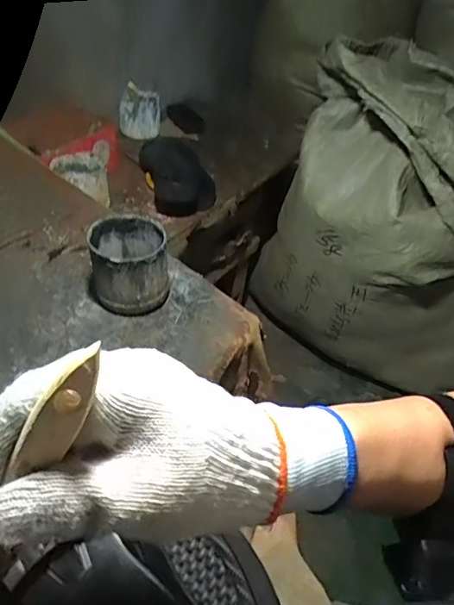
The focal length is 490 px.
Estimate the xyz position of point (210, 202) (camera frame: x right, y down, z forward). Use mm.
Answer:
(-30, -179, 865)

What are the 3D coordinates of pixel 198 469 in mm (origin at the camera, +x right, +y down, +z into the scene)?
(-12, 67, 196)

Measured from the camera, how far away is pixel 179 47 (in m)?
1.056

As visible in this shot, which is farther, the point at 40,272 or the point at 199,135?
the point at 199,135

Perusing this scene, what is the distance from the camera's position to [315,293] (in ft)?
3.587

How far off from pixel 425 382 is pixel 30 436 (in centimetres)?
116.5

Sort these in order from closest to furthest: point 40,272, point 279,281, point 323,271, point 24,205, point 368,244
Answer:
point 40,272 < point 24,205 < point 368,244 < point 323,271 < point 279,281

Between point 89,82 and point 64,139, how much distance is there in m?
0.123

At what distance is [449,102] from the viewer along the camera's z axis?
1054 millimetres

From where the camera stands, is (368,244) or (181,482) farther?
(368,244)

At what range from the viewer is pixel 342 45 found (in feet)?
3.029

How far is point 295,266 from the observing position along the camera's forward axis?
111.1 cm

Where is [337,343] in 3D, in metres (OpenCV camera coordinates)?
(0.263, 0.098, 1.162)

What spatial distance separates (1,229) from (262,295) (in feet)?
2.492

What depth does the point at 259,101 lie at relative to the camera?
1395mm

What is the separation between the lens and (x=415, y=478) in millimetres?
266

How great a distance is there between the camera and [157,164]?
918mm

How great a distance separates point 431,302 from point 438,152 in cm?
31.1

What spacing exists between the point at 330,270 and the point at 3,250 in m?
0.644

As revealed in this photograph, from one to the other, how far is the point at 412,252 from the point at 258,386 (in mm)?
473

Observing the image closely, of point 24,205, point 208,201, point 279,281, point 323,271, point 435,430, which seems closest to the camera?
point 435,430

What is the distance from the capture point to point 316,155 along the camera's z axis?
1038 mm

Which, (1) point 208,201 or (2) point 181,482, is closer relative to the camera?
(2) point 181,482
